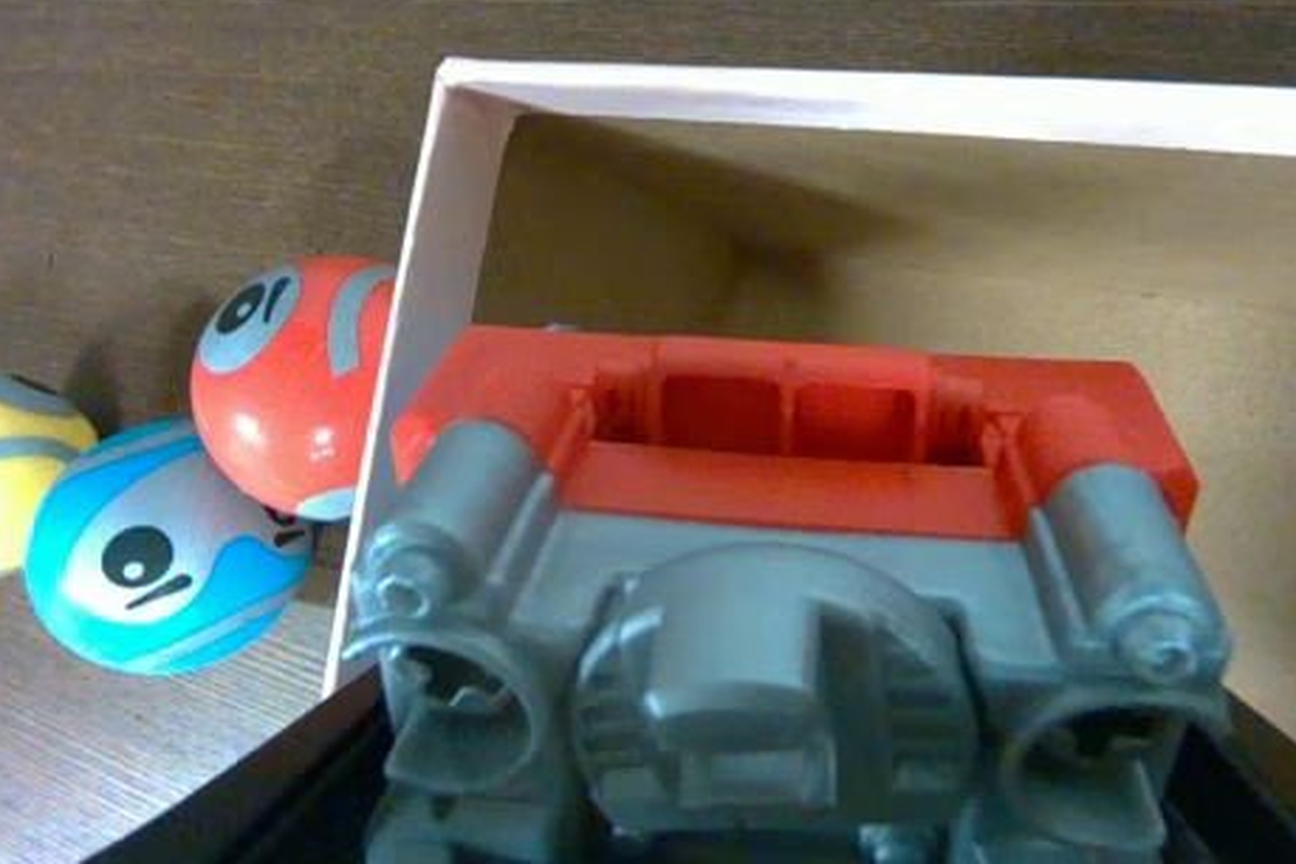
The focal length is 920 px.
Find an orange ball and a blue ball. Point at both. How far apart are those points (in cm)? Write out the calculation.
Orange ball: at (295, 337), depth ≈ 18.8 cm
Blue ball: at (165, 566), depth ≈ 20.0 cm
Offset in the image plane ≈ 6.1 cm
Depth offset = 20.0 - 18.8 = 1.2 cm
Total distance = sqrt(offset in the image plane^2 + depth offset^2) = sqrt(6.1^2 + 1.2^2) = 6.2 cm
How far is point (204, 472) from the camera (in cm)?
21.2
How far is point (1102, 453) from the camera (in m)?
0.076
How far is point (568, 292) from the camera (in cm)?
14.8
